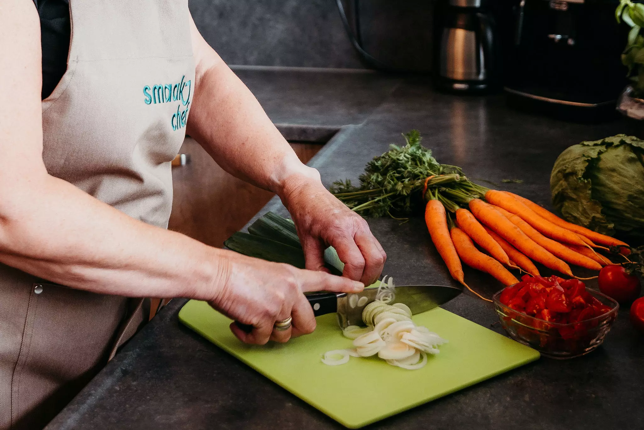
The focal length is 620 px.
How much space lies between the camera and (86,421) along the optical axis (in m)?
0.79

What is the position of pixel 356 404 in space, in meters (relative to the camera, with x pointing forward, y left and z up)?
(0.79, -0.04, -0.24)

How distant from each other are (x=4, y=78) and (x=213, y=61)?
2.15 feet

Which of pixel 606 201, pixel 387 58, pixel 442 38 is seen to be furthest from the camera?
pixel 387 58

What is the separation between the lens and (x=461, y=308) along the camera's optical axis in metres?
1.04

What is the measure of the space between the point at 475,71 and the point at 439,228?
1.23 metres

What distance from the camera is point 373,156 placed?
1764 millimetres

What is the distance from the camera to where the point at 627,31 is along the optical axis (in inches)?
72.2

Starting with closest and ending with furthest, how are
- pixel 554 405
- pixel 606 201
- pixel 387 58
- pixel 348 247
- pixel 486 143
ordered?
pixel 554 405, pixel 348 247, pixel 606 201, pixel 486 143, pixel 387 58

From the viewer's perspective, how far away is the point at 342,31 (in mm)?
2760

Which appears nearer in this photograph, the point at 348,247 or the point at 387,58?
the point at 348,247

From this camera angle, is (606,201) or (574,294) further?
(606,201)

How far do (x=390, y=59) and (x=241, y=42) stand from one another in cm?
71

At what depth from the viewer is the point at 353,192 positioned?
4.70ft

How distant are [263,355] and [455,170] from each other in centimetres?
76

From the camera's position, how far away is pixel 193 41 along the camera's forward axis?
1244mm

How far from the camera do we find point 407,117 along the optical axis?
7.03 feet

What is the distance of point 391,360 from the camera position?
87cm

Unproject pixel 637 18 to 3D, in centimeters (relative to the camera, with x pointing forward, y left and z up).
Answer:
(148, -76, 47)

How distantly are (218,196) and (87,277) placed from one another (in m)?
1.40

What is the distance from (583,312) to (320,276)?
14.8 inches

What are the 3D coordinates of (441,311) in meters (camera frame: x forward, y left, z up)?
(1.01, -0.20, -0.16)

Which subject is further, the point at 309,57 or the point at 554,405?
the point at 309,57
